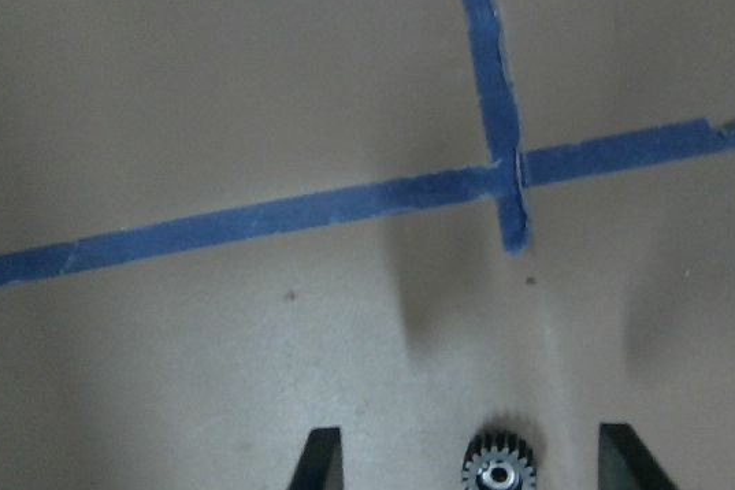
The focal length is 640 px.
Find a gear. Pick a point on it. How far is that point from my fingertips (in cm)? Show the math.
Where the fingertips would meet: at (468, 456), depth: about 16.0 cm
Gear: at (498, 472), depth: about 19.0 cm
Forward = object depth - fingertip depth = 19.0 - 16.0 = 3.0 cm
Right of the fingertips: about 1.1 cm
Down from the fingertips: about 1.6 cm
Distance = sqrt(forward^2 + right^2 + down^2) = sqrt(3.0^2 + 1.1^2 + 1.6^2) = 3.6 cm
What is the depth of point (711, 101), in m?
0.172
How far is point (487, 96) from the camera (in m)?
0.179
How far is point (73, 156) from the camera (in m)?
0.197
